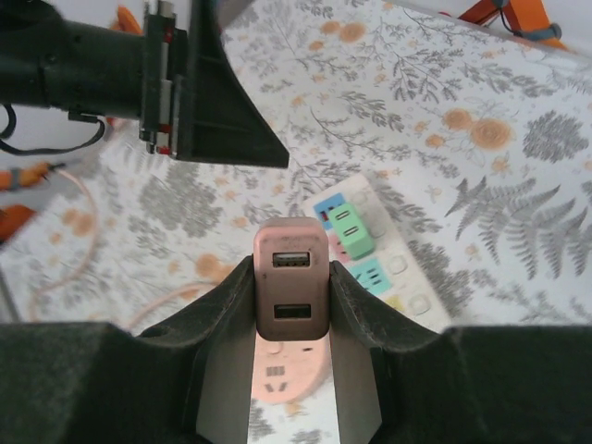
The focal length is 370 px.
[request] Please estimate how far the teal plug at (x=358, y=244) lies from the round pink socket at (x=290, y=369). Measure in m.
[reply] My estimate is 0.132 m.
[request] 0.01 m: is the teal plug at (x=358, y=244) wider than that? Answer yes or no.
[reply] Yes
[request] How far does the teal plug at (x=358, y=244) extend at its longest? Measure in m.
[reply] Around 0.053 m long.
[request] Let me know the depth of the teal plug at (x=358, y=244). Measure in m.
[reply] Estimated at 0.328 m.
